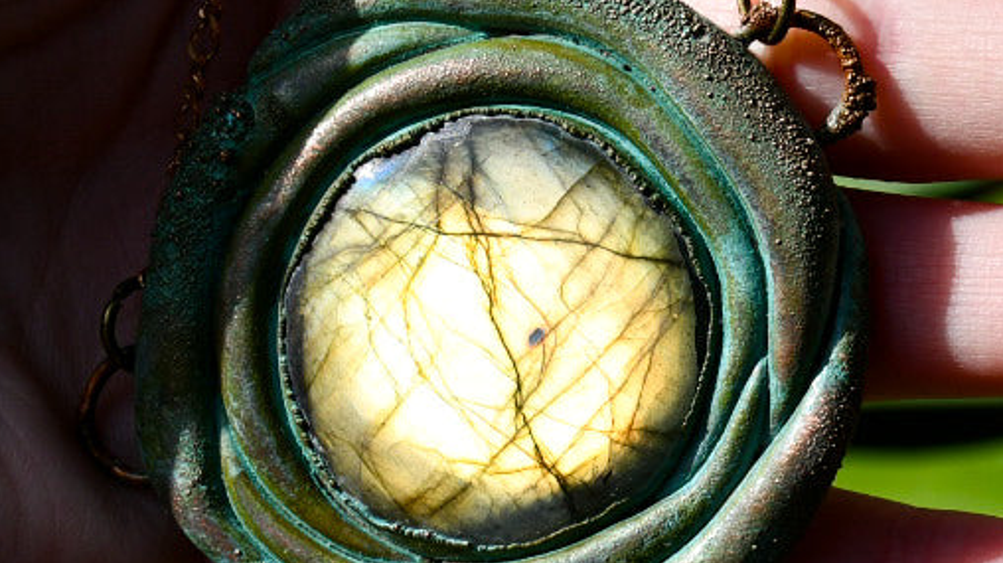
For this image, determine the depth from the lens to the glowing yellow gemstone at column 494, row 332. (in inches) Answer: 10.4 inches
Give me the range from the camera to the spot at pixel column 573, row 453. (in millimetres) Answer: 263 millimetres
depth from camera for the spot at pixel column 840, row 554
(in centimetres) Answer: 28.0 centimetres
